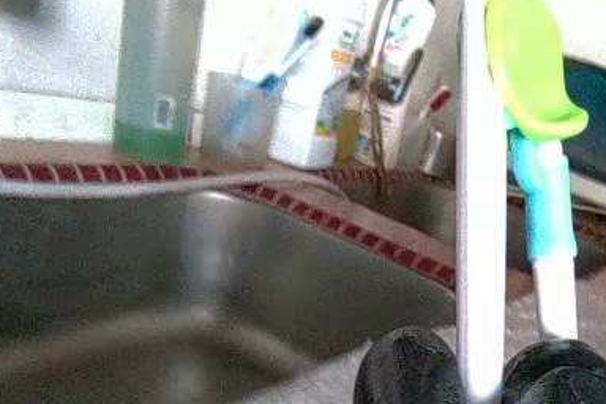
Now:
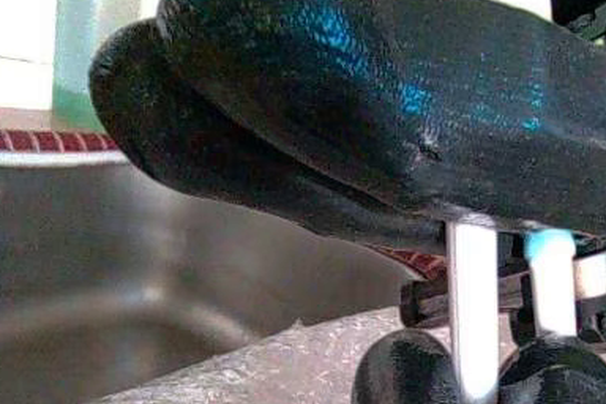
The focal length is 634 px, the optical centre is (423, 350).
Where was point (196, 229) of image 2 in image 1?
[244, 253]
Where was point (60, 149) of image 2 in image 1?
[124, 180]
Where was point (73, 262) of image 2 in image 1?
[131, 285]
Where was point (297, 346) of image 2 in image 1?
hidden
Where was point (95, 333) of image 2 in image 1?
[150, 352]
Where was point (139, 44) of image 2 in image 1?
moved
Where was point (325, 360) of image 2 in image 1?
hidden
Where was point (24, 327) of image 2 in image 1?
[87, 346]
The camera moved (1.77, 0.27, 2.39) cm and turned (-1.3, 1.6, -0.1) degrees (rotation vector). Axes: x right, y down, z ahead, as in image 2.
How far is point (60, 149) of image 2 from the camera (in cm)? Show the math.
Same point in image 1: (124, 180)
Lens distortion: small
Corrected for the turn = (124, 180) rotated by (1.3, -1.6, 0.1) degrees = (100, 161)
Parallax in x = 100 − 60 = 40 px
Pixels from centre = 100 − 423 = -323 px
Depth = (focal length × move right − pixels from centre × move ahead) / parallax = (634 × 1.77 − (-323) × 2.39) / 40 = (1122.18 − (-771.97)) / 40 = 1894.15 / 40 = 47.4 cm
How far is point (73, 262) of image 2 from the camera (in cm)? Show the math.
Same point in image 1: (131, 285)
Lens distortion: small
Corrected for the turn = (131, 285) rotated by (1.3, -1.6, 0.1) degrees = (109, 269)
Parallax in x = 109 − 73 = 36 px
Pixels from centre = 109 − 423 = -314 px
Depth = (focal length × move right − pixels from centre × move ahead) / parallax = (634 × 1.77 − (-314) × 2.39) / 36 = (1122.18 − (-750.46)) / 36 = 1872.64 / 36 = 52.0 cm
